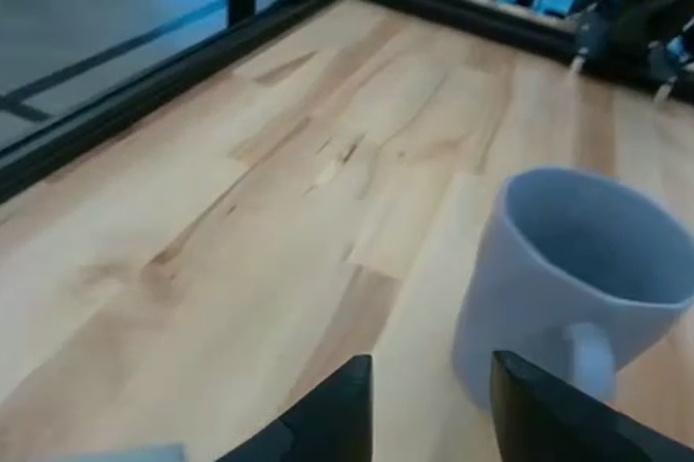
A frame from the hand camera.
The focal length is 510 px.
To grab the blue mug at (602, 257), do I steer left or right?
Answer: right
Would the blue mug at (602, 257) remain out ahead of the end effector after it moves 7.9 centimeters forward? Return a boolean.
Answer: True
